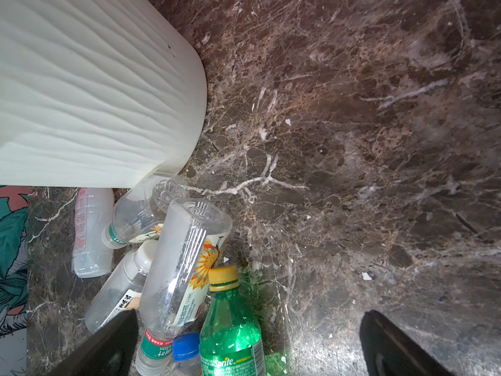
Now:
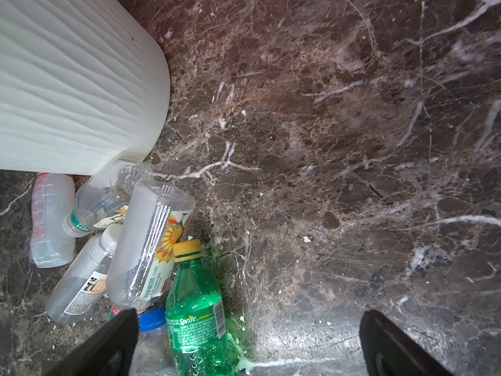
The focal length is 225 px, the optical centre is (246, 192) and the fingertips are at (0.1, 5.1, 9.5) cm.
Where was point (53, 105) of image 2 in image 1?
[87, 123]
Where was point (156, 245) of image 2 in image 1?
[190, 271]
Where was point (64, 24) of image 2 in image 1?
[97, 36]
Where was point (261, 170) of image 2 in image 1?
[308, 189]
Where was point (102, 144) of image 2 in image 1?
[137, 160]
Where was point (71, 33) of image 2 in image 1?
[105, 45]
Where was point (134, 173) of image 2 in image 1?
[169, 188]
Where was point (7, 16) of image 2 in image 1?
[37, 31]
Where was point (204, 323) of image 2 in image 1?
[242, 367]
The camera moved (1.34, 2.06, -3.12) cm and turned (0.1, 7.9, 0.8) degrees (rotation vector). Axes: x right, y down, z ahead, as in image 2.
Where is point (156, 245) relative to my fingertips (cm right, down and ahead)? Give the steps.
In image 1: (190, 271)
Lens distortion: small
Without the rotation = (190, 271) rotated by (-0.1, -7.9, -0.8) degrees = (157, 276)
Parallax in y = 276 - 245 = 31 px
Pixels from centre = 276 - 192 = 84 px
Depth = (focal length * move down - pixels from centre * move ahead) / parallax = (225 * 2.06 - 84 * (-3.12)) / 31 = (463.5 - (-262.08)) / 31 = 725.58 / 31 = 23.4 cm
Right of the camera: about -9.4 cm
Down from the camera: about 5.1 cm
Offset = (right, down, depth) - fingertips = (-9.4, 5.1, 23.4) - (0.1, 5.1, 9.5) = (-9.5, 0.0, 13.9) cm
Between the fingers? no
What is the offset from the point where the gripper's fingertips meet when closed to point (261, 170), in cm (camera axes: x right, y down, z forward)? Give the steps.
In image 1: (308, 189)
Lens distortion: small, but non-square pixels can throw off triangulation
Depth by eye: about 26.4 cm
Right of the camera: about 1.7 cm
Down from the camera: about -2.3 cm
Offset = (right, down, depth) - fingertips = (1.7, -2.3, 26.4) - (0.1, 5.1, 9.5) = (1.6, -7.4, 16.9) cm
Between the fingers? no
